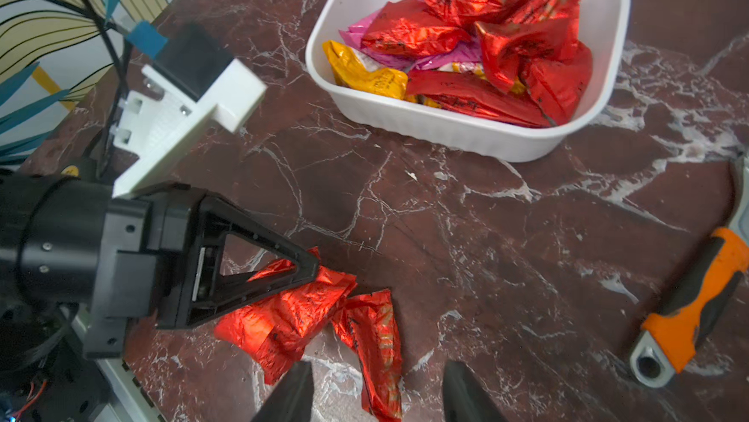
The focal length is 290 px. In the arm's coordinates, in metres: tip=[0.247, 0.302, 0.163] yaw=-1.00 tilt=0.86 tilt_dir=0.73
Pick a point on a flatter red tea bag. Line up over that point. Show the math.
Flatter red tea bag: at (375, 348)
Going straight down, the gripper lands at: (409, 350)
Offset right in the image ≈ -0.024 m
Offset up in the image ≈ 0.002 m
Image right, in the arm's axes = (cos(yaw), sin(yaw)) = (cos(-1.00), sin(-1.00)) = (0.540, -0.841)
Image up, in the arm's axes = (-sin(yaw), cos(yaw)) = (0.841, 0.540)
Move = offset right · image right + offset up · image up = -0.024 · (0.540, -0.841) + 0.002 · (0.841, 0.540) = (-0.011, 0.021) m
Goal = tip + move = (0.247, 0.302) + (-0.011, 0.021) = (0.236, 0.323) m
Length of the move = √((-0.011)² + 0.021²) = 0.024 m
Lined up before moving (within 0.02 m)? 0.024 ≥ 0.02, so no
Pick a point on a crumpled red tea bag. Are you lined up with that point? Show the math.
Crumpled red tea bag: at (290, 322)
Going straight down, the gripper lands at: (409, 350)
Offset right in the image ≈ -0.072 m
Offset up in the image ≈ 0.018 m
Image right, in the arm's axes = (cos(yaw), sin(yaw)) = (cos(-1.00), sin(-1.00)) = (0.540, -0.841)
Image up, in the arm's axes = (-sin(yaw), cos(yaw)) = (0.841, 0.540)
Move = offset right · image right + offset up · image up = -0.072 · (0.540, -0.841) + 0.018 · (0.841, 0.540) = (-0.024, 0.070) m
Goal = tip + move = (0.247, 0.302) + (-0.024, 0.070) = (0.223, 0.372) m
Length of the move = √((-0.024)² + 0.070²) = 0.074 m
Lined up (within 0.02 m)? 0.074 ≥ 0.02, so no
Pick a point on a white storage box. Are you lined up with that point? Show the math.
White storage box: at (460, 134)
Going straight down, the gripper lands at: (409, 350)
Offset right in the image ≈ 0.050 m
Offset up in the image ≈ 0.154 m
Image right, in the arm's axes = (cos(yaw), sin(yaw)) = (cos(-1.00), sin(-1.00)) = (0.540, -0.841)
Image up, in the arm's axes = (-sin(yaw), cos(yaw)) = (0.841, 0.540)
Move = offset right · image right + offset up · image up = 0.050 · (0.540, -0.841) + 0.154 · (0.841, 0.540) = (0.157, 0.041) m
Goal = tip + move = (0.247, 0.302) + (0.157, 0.041) = (0.404, 0.343) m
Length of the move = √(0.157² + 0.041²) = 0.162 m
Lined up (within 0.02 m)? 0.162 ≥ 0.02, so no
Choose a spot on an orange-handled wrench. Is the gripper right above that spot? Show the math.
Orange-handled wrench: at (700, 295)
Going straight down, the gripper lands at: (409, 350)
Offset right in the image ≈ 0.199 m
Offset up in the image ≈ 0.036 m
Image right, in the arm's axes = (cos(yaw), sin(yaw)) = (cos(-1.00), sin(-1.00)) = (0.540, -0.841)
Image up, in the arm's axes = (-sin(yaw), cos(yaw)) = (0.841, 0.540)
Move = offset right · image right + offset up · image up = 0.199 · (0.540, -0.841) + 0.036 · (0.841, 0.540) = (0.138, -0.148) m
Goal = tip + move = (0.247, 0.302) + (0.138, -0.148) = (0.385, 0.154) m
Length of the move = √(0.138² + (-0.148)²) = 0.202 m
Lined up (within 0.02 m)? 0.202 ≥ 0.02, so no
